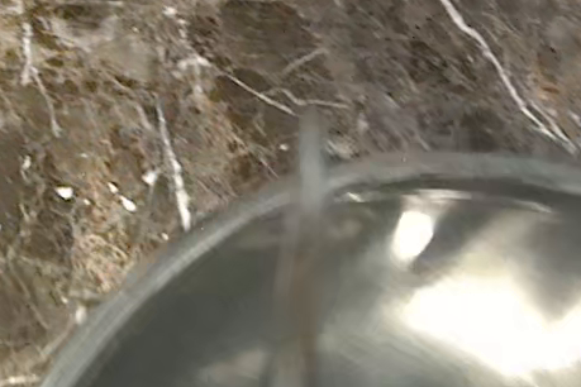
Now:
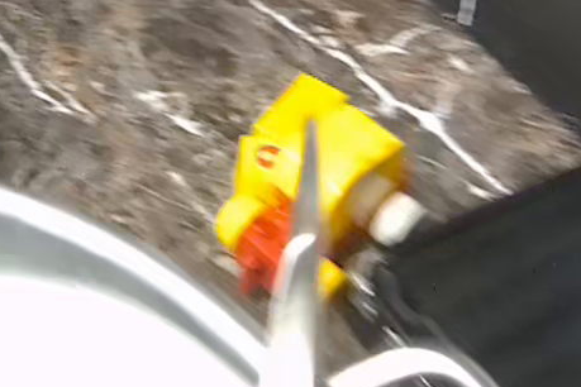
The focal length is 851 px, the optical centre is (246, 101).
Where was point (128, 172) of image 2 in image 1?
out of view
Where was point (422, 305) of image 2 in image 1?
out of view
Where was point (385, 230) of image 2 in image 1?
out of view
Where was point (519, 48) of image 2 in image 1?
out of view
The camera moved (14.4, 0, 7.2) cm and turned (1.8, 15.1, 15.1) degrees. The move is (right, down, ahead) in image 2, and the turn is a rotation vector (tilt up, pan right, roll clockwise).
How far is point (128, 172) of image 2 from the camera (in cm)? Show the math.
In image 1: out of view, so can't triangulate
Estimated depth ≈ 44.1 cm
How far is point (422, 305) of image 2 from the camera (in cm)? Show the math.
In image 1: out of view, so can't triangulate
Estimated depth ≈ 38.6 cm
